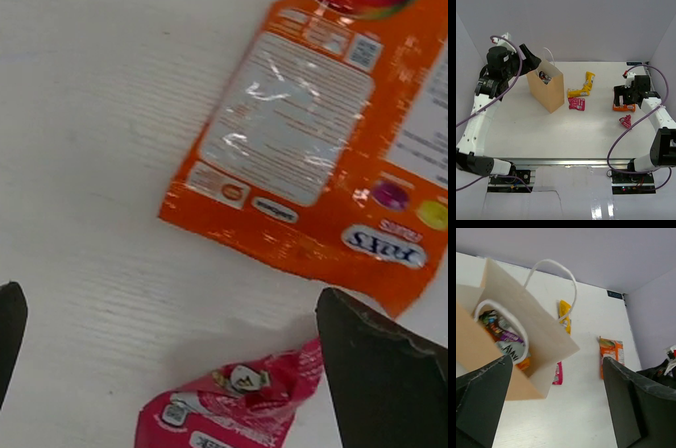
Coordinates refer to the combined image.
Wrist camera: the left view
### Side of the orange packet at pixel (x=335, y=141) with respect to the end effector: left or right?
Right, I think.

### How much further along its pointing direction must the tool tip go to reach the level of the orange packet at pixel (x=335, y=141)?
About 0.094 m.

